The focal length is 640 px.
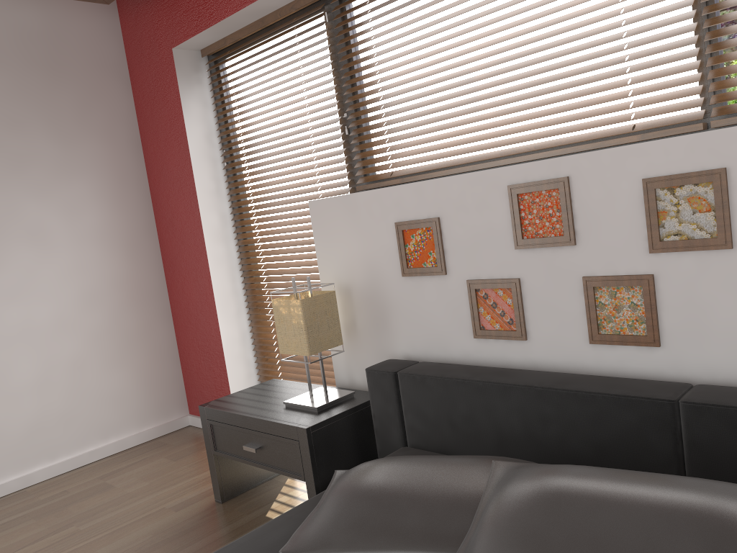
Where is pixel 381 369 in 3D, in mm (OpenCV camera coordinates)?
(47, 327, 2259)

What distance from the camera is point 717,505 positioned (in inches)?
43.2

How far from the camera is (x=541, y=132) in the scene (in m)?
2.19

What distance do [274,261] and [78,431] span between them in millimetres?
1402

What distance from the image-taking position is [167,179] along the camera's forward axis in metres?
3.58

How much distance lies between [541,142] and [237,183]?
5.88 ft

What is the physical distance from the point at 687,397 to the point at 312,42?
7.27 ft

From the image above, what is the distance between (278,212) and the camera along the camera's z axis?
3216mm

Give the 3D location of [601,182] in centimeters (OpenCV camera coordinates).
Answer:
(65, -26, 178)

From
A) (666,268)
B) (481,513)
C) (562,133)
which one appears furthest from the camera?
(562,133)

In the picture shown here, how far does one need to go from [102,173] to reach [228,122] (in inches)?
30.2

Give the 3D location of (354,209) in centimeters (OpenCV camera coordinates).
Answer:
(-5, -26, 247)

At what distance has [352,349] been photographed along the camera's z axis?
2613mm

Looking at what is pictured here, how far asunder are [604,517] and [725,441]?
52cm

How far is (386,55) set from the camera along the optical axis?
8.72ft

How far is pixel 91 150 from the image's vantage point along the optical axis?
3.51 meters

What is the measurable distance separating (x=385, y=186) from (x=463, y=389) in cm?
103

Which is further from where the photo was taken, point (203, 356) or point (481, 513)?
point (203, 356)

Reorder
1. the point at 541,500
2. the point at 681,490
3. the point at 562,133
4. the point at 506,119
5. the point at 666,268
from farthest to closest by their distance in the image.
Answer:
1. the point at 506,119
2. the point at 562,133
3. the point at 666,268
4. the point at 541,500
5. the point at 681,490

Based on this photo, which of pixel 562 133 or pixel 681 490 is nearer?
pixel 681 490

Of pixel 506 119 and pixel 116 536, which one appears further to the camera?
pixel 116 536

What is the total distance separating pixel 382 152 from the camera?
105 inches

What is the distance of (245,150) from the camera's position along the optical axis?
11.3 ft
